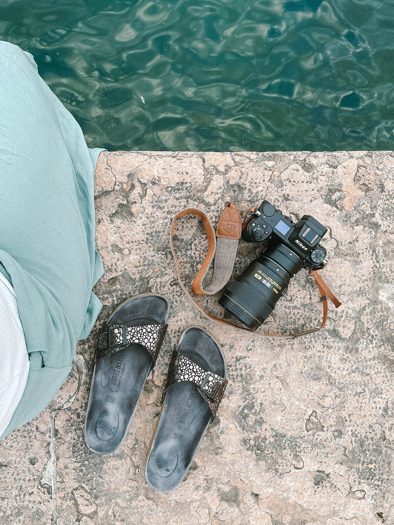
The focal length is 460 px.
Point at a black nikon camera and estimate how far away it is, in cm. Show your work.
Position in the image: (273, 262)
Edge pixels: (238, 318), (303, 215)
Size in the image = √((303 − 238)² + (318 − 215)²) = 122 px
True size ≈ 18.0 cm
Distance = focal length × true size ÷ size in the image = 460 × 18.0 ÷ 122 = 67.9 cm
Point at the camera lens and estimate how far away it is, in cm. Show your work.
Position in the image: (261, 285)
Edge pixels: (235, 316), (290, 250)
Size in the image = √((290 − 235)² + (316 − 250)²) = 86 px
True size ≈ 12.8 cm
Distance = focal length × true size ÷ size in the image = 460 × 12.8 ÷ 86 = 68.5 cm
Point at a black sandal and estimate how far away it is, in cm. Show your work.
Position in the image: (186, 407)
Edge pixels: (161, 490), (208, 333)
Size in the image = √((208 − 161)² + (490 − 333)²) = 164 px
True size ≈ 25.7 cm
Distance = focal length × true size ÷ size in the image = 460 × 25.7 ÷ 164 = 72.1 cm
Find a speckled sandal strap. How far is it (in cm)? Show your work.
Position in the image: (128, 336)
Edge pixels: (97, 343), (164, 336)
Size in the image = √((164 − 97)² + (343 − 336)²) = 67 px
True size ≈ 10.5 cm
Distance = focal length × true size ÷ size in the image = 460 × 10.5 ÷ 67 = 72.1 cm
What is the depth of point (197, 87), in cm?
90.5
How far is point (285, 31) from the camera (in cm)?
91.0
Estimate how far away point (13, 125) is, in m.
0.584
